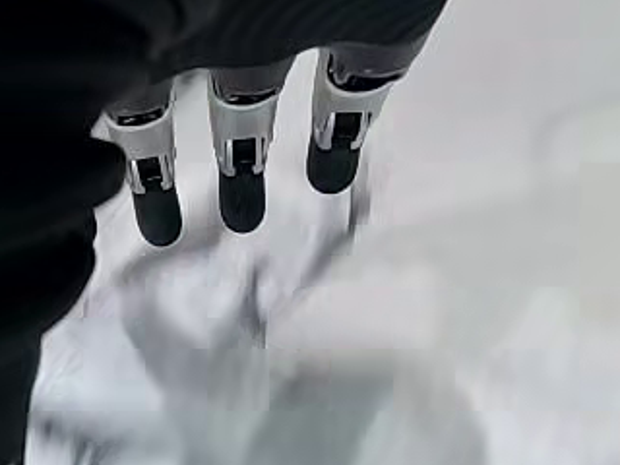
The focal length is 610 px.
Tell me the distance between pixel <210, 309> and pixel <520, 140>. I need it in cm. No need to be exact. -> around 17 cm
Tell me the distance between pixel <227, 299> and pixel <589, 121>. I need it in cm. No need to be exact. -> around 19 cm
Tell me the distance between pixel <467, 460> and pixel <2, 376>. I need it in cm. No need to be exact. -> around 22 cm
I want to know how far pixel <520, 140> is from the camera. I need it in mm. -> around 330 mm
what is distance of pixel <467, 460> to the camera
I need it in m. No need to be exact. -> around 0.25 m
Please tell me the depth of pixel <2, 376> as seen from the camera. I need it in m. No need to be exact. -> around 0.06 m
